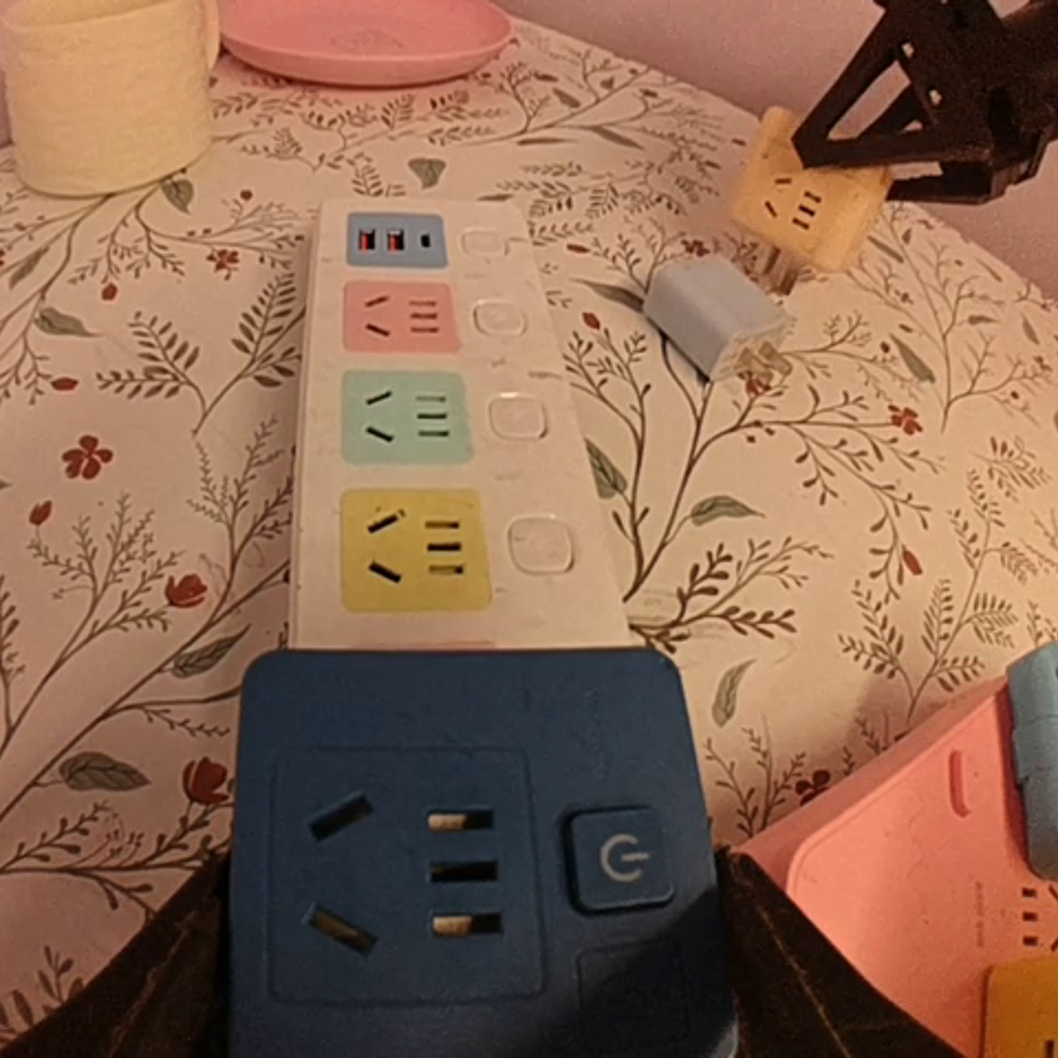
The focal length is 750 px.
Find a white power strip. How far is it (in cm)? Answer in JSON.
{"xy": [538, 472], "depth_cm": 19.5}
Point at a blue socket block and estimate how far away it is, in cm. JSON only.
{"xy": [472, 847], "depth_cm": 8.1}
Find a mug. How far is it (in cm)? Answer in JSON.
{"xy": [111, 91], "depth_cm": 25.4}
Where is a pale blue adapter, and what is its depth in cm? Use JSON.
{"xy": [715, 309], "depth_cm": 26.0}
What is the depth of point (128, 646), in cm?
18.0
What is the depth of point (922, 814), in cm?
13.9
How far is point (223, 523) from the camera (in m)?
0.206
